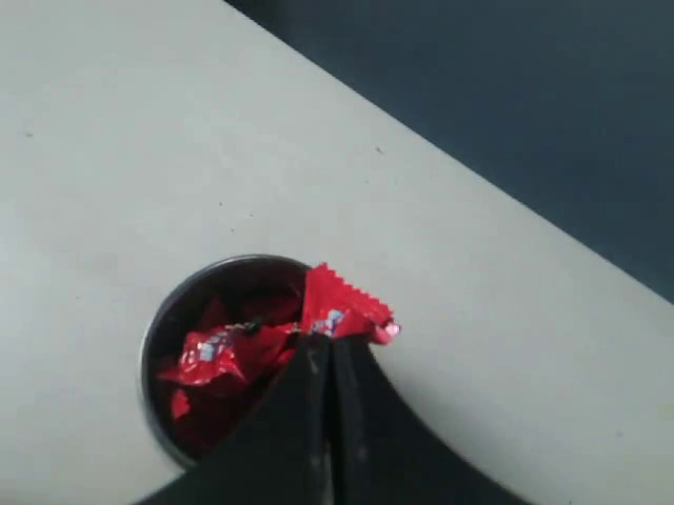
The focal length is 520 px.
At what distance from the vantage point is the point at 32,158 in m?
0.25

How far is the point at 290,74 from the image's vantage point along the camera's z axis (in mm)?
300

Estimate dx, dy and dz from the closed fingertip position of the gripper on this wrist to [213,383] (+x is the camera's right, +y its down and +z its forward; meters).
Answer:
(-0.033, 0.010, 0.023)

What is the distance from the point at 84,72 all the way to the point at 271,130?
101mm

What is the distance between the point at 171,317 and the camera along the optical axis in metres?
0.15

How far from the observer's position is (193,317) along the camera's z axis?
163 mm

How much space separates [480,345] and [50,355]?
0.18 metres

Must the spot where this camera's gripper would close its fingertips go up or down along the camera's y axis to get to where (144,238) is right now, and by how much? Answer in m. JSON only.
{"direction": "up", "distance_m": 0.028}

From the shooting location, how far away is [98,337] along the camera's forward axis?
21.4 cm

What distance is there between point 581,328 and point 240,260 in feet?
0.60

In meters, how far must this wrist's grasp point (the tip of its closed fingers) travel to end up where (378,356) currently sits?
0.12

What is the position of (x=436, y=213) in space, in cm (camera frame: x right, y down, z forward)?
(5.3, -0.9, 27.4)

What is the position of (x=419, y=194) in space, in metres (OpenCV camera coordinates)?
(0.045, -0.019, 0.278)

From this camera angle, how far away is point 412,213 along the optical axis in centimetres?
27.2

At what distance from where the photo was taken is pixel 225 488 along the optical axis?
0.199 feet

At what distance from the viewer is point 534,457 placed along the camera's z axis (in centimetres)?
22.5

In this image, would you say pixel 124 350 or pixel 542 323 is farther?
pixel 542 323

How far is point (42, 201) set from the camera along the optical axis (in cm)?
23.7

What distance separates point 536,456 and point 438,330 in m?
0.07

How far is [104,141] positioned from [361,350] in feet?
0.67

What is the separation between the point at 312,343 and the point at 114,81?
0.23 meters

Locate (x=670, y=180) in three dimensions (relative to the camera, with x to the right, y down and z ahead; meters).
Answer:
(0.226, -0.034, 0.355)

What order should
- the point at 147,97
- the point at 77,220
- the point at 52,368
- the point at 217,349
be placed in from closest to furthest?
the point at 217,349 < the point at 52,368 < the point at 77,220 < the point at 147,97

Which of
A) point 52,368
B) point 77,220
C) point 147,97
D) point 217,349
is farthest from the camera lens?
point 147,97

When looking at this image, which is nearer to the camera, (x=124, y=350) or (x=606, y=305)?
(x=124, y=350)

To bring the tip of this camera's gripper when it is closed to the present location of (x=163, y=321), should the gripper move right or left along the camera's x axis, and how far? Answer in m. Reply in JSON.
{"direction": "left", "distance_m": 0.048}
